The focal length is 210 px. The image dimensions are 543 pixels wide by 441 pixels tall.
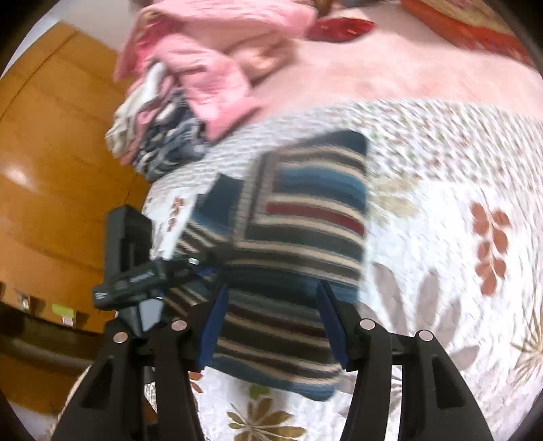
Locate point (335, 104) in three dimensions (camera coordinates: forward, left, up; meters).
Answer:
(0.308, -0.113, 0.224)

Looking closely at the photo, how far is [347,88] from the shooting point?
1.020 feet

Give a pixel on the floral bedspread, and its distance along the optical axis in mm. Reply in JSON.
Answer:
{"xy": [441, 237], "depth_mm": 162}

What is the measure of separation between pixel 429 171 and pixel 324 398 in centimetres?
27.4

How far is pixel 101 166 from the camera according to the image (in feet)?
4.061

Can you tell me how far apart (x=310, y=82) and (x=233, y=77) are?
192mm

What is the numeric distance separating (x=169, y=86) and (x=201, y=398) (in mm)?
765

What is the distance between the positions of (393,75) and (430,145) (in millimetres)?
195

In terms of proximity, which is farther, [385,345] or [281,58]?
[281,58]

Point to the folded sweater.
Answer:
[305,237]

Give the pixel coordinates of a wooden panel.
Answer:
(51, 169)

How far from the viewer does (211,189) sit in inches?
14.27

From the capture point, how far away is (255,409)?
0.204 meters

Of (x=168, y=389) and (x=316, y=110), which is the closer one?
(x=168, y=389)

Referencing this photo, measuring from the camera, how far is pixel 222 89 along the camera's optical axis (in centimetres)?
43.1

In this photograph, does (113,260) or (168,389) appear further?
(113,260)

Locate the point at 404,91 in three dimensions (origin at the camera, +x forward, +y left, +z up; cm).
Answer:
(23.6, -22.2, 23.4)

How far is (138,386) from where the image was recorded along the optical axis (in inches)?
1.96

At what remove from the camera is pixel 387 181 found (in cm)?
21.8

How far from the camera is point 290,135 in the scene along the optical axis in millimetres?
337
